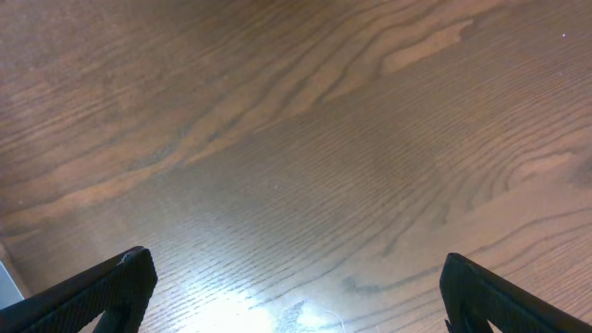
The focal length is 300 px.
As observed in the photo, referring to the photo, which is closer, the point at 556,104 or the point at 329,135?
the point at 329,135

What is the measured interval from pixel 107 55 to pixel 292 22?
0.177 metres

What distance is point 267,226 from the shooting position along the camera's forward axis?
0.986 ft

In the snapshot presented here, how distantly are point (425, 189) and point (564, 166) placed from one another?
0.178 metres

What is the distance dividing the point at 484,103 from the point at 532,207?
13.5cm

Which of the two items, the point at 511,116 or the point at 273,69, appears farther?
the point at 511,116

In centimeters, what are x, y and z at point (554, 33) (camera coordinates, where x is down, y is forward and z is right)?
(-15.1, 34.1, 30.0)

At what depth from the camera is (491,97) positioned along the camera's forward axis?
332 mm

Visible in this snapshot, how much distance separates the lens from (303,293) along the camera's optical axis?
1.009 ft

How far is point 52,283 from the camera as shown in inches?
10.79

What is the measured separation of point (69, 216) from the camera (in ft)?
0.900

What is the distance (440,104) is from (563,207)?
19.8cm

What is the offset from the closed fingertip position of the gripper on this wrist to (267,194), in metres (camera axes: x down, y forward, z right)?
(-0.006, 0.205, -0.025)

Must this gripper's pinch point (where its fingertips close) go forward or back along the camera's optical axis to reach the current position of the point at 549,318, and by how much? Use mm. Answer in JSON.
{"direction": "back", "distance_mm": 37}

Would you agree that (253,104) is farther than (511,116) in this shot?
No

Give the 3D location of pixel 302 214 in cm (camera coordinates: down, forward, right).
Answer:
(5.0, 30.5, 1.0)

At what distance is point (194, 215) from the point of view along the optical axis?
29.0 centimetres

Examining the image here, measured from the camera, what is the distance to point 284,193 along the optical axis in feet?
0.991

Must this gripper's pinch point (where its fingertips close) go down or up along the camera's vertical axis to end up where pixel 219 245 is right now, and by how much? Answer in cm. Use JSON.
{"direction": "down", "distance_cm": 4.4}

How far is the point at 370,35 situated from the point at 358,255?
23.0 centimetres

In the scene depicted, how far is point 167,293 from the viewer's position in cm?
28.9

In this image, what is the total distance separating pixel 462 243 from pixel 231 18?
1.119ft

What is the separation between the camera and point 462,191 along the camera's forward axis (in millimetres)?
330

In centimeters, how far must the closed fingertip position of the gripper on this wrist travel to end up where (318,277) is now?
23.1

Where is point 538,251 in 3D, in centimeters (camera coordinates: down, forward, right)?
(10.0, 34.7, 28.7)
